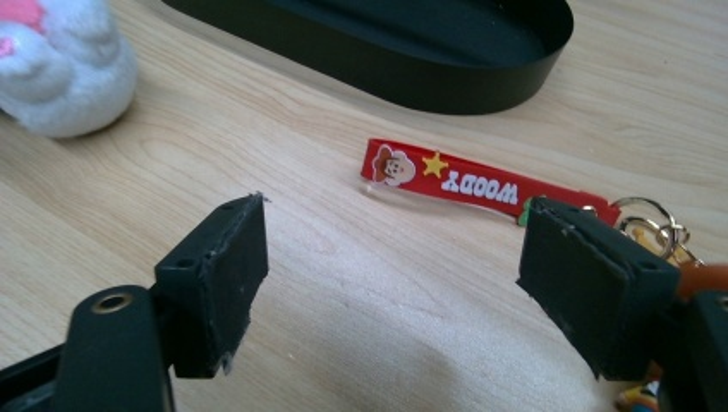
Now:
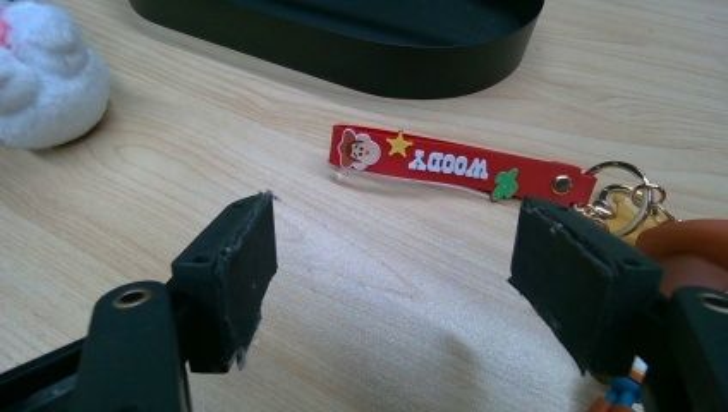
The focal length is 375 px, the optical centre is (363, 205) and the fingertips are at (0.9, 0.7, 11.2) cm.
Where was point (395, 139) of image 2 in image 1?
[431, 160]
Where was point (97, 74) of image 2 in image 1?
[127, 66]
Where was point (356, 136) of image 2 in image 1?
[392, 153]
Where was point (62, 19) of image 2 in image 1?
[100, 8]
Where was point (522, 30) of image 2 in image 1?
[551, 56]
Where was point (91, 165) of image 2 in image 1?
[116, 159]
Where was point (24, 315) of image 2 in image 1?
[51, 314]
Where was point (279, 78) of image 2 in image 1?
[306, 80]
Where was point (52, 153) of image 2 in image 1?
[74, 143]
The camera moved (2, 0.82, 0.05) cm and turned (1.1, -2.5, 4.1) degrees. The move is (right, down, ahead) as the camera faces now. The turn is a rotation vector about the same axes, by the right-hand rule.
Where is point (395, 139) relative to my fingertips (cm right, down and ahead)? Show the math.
Match in image 1: (431, 160)
Lens distortion: small
Corrected for the turn = (431, 160) rotated by (-1.1, 2.5, -4.1) degrees = (445, 162)
Shift in x = 445 − 395 = 50 px
Pixels from centre = 445 − 363 = 82 px
Depth = (focal length × move right − pixels from centre × move ahead) / shift = (375 × 2 − 82 × 0.05) / 50 = (750 − 4.1) / 50 = 745.9 / 50 = 14.9 cm
Right of the camera = (x − centre x) × depth / focal length = (395 − 363) × 14.9 / 375 = 1.3 cm
Down from the camera = (y − centre y) × depth / focal length = (139 − 205) × 14.9 / 375 = -2.6 cm
Offset = (right, down, depth) − fingertips = (1.3, -2.6, 14.9) − (0.9, 0.7, 11.2) = (0.4, -3.3, 3.7) cm
Between the fingers? no
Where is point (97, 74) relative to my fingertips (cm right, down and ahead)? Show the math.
Match in image 1: (127, 66)
Lens distortion: small
Corrected for the turn = (127, 66) rotated by (-1.1, 2.5, -4.1) degrees = (142, 94)
Shift in x = 142 − 97 = 45 px
Pixels from centre = 142 − 363 = -221 px
Depth = (focal length × move right − pixels from centre × move ahead) / shift = (375 × 2 − (-221) × 0.05) / 45 = (750 − (-11.05)) / 45 = 761.05 / 45 = 16.9 cm
Right of the camera ≈ -12.2 cm
Down from the camera ≈ -6.0 cm
Offset = (right, down, depth) − fingertips = (-12.2, -6.0, 16.9) − (0.9, 0.7, 11.2) = (-13.1, -6.7, 5.7) cm
Between the fingers? no
